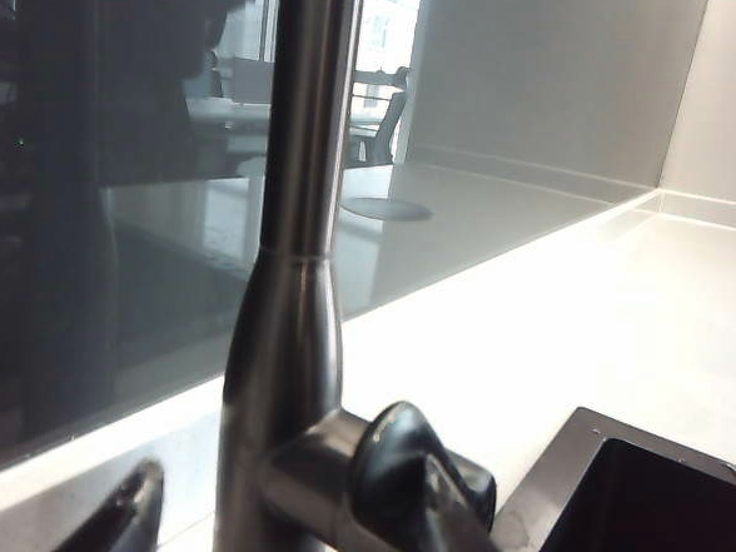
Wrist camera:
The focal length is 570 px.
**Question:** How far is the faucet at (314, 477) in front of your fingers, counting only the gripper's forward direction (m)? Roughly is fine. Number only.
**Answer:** 0.05

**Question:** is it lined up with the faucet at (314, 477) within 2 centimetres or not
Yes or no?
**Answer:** no

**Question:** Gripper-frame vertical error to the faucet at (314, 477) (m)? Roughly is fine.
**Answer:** 0.06 down

